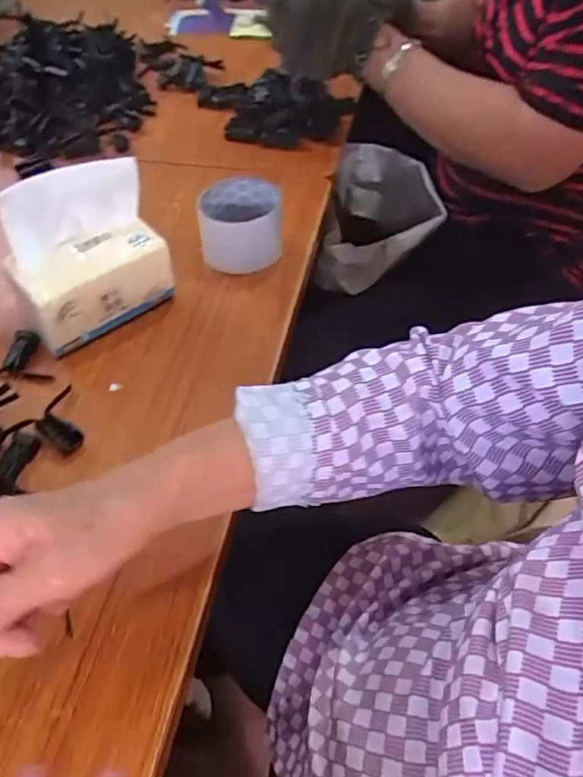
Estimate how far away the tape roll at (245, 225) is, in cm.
60.0
